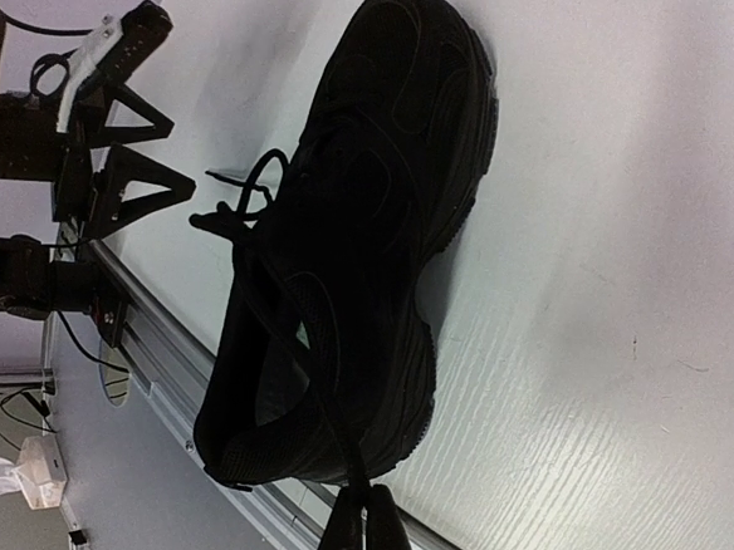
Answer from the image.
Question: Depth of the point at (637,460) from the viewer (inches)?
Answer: 6.5 inches

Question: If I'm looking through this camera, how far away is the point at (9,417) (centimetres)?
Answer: 55.5 centimetres

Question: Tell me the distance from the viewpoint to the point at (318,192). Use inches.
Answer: 6.7 inches

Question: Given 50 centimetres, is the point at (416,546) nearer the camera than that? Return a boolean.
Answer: True

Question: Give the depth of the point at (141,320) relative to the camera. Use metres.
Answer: 0.411 metres

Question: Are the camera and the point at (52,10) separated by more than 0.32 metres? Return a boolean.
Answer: True

